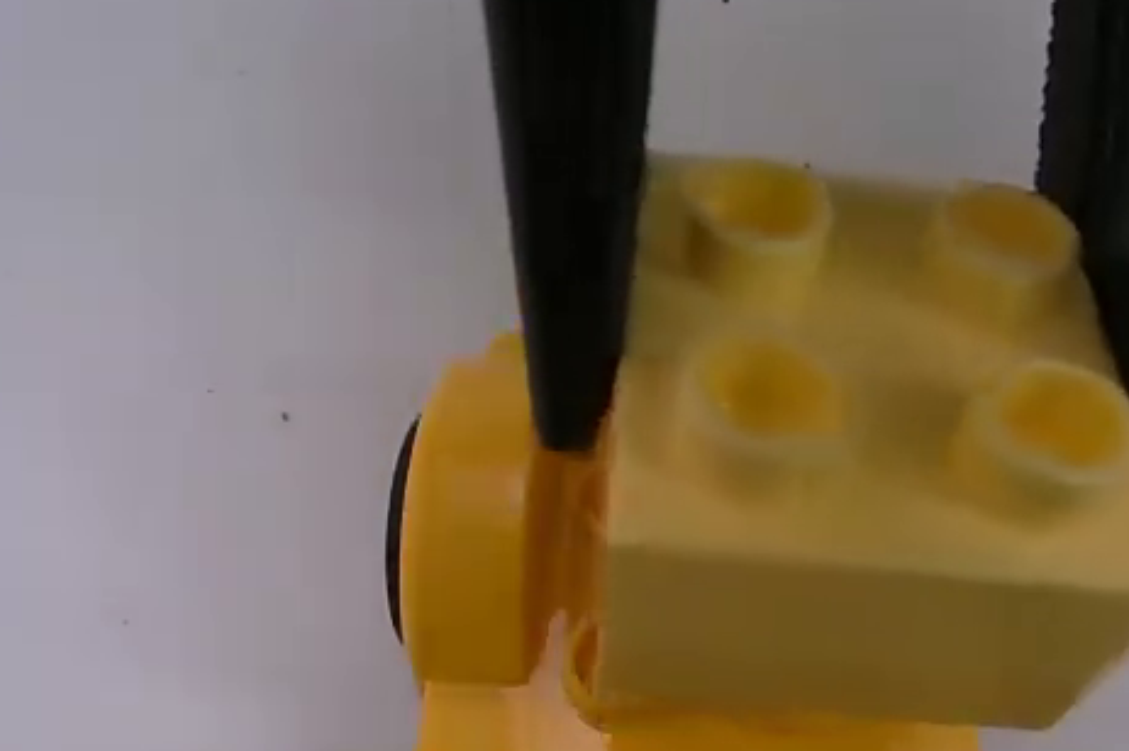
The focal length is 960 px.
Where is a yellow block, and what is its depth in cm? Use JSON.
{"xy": [881, 498], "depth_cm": 5.5}
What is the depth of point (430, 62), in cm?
14.7
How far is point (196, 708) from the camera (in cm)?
10.5
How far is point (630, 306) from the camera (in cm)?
6.1
